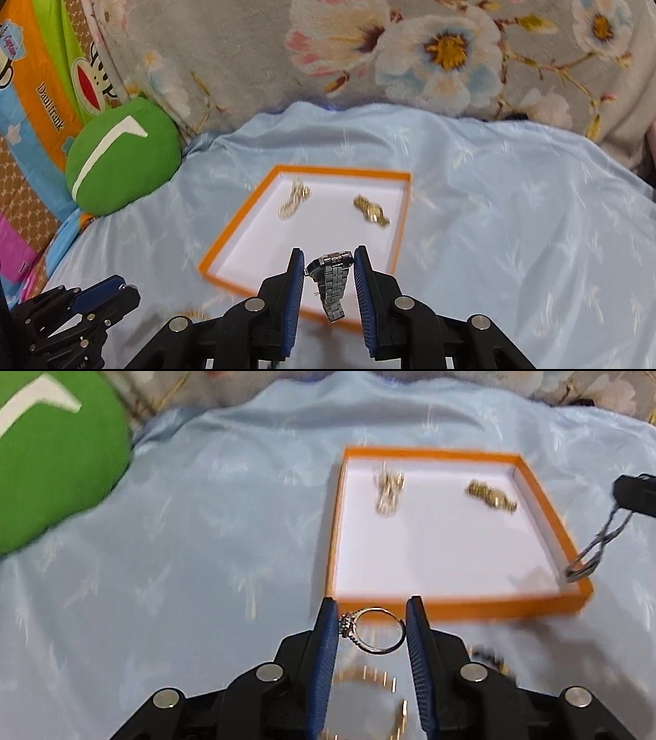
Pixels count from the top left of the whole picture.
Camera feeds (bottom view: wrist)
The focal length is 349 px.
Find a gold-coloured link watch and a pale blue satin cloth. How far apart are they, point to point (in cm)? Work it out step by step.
Gold-coloured link watch: at (491, 495), depth ≈ 35.5 cm
Pale blue satin cloth: at (173, 545), depth ≈ 28.8 cm
Difference in the image plane ≈ 31.6 cm
Depth difference = 35.5 - 28.8 = 6.7 cm
Straight-line distance = √(difference in the image plane² + depth difference²) = √(31.6² + 6.7²) = 32.3 cm
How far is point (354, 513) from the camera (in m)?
0.34
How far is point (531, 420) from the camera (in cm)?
42.1
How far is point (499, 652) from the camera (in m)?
0.22
